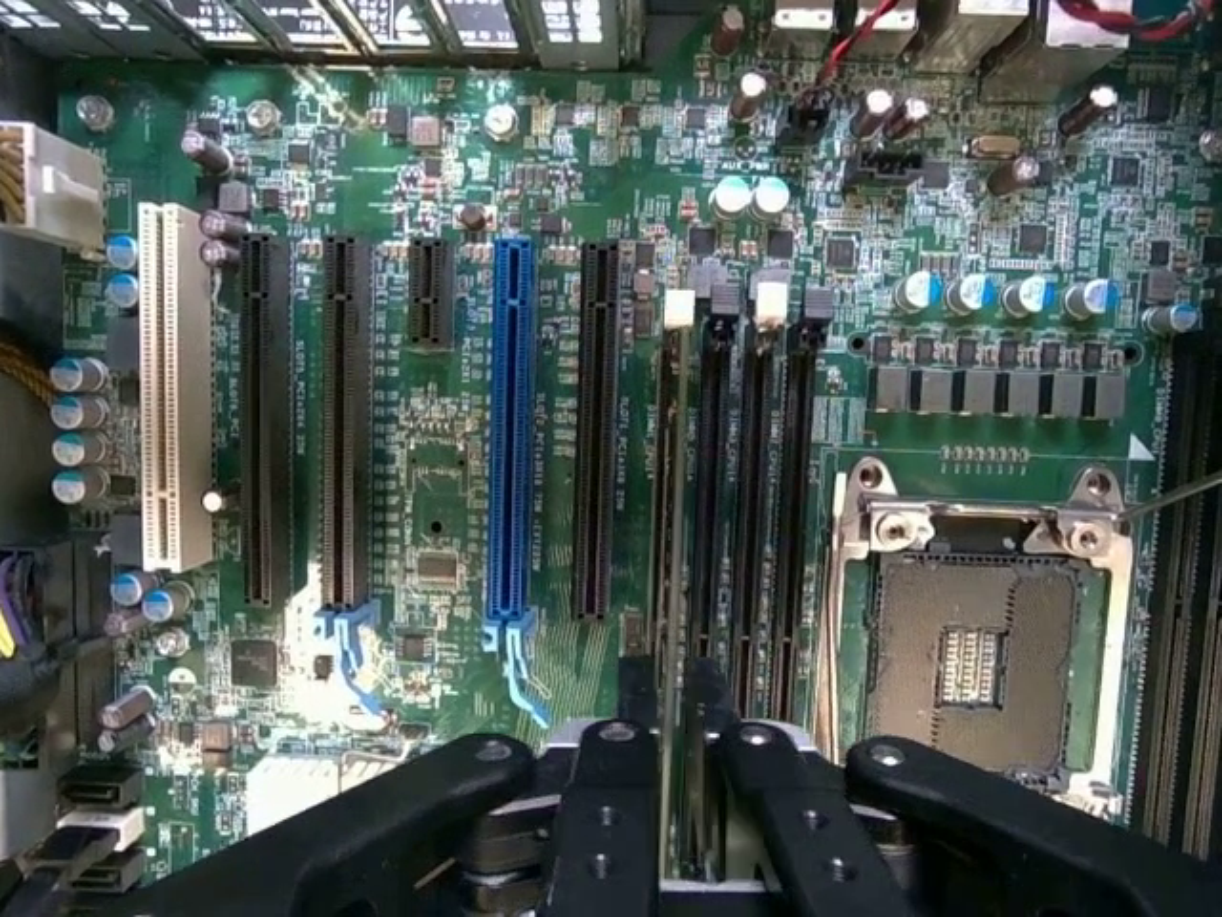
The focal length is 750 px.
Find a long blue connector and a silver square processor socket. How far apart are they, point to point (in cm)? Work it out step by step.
Long blue connector: at (510, 428), depth ≈ 17.8 cm
Silver square processor socket: at (984, 631), depth ≈ 18.6 cm
Offset in the image plane ≈ 12.7 cm
Depth offset = 18.6 − 17.8 = 0.8 cm
Straight-line distance = √(offset in the image plane² + depth offset²) = √(12.7² + 0.8²) = 12.7 cm
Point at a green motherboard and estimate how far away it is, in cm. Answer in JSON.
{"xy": [459, 499], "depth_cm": 18.7}
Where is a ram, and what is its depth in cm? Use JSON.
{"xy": [673, 499], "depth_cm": 18.3}
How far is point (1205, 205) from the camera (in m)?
0.178
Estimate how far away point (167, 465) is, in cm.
17.2
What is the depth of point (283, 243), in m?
0.179
